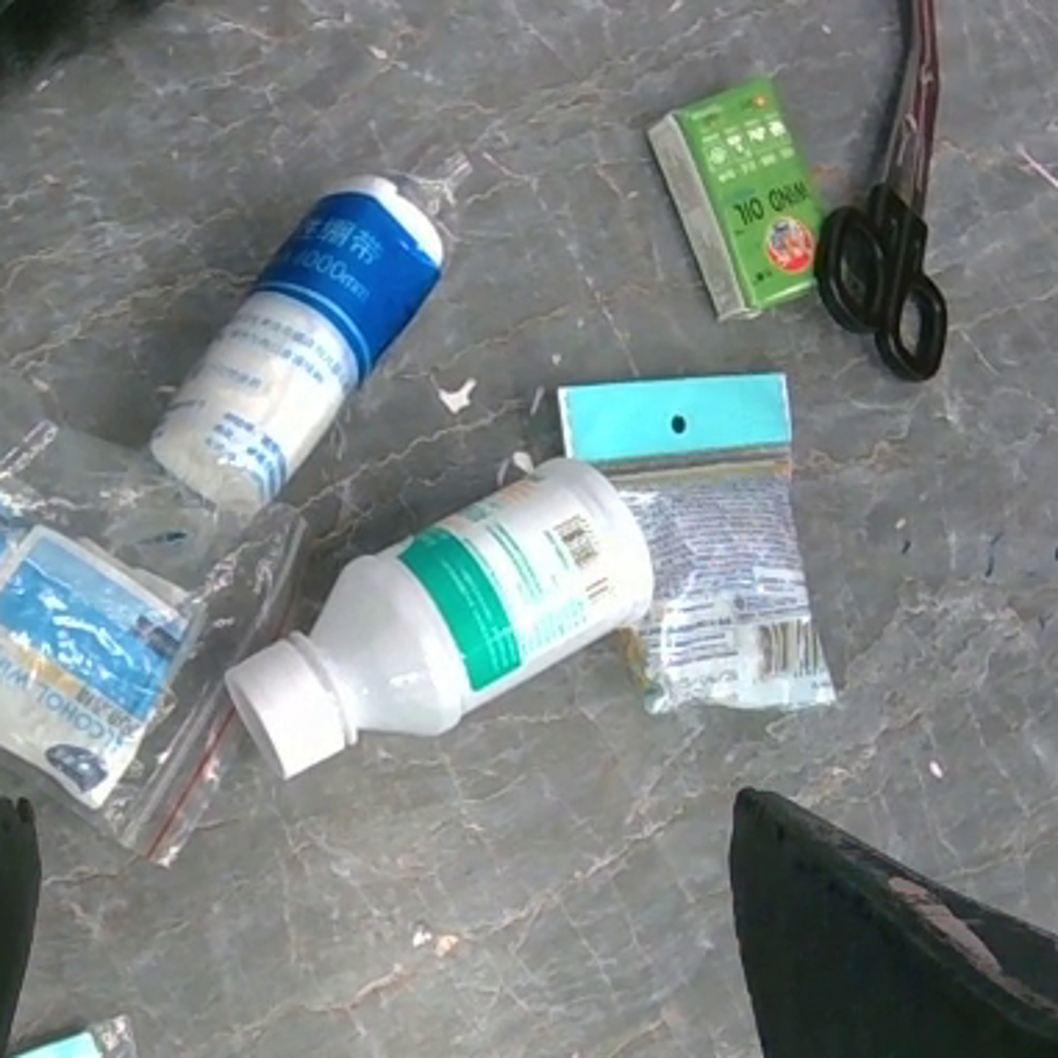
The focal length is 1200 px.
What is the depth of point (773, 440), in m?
0.340
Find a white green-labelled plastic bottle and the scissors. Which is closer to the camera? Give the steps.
White green-labelled plastic bottle: pixel (517, 581), depth ≈ 27.3 cm
Scissors: pixel (878, 290), depth ≈ 33.8 cm
Comparison: 27.3 < 33.8
Answer: white green-labelled plastic bottle
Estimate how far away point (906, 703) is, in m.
0.358
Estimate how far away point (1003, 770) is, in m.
0.368
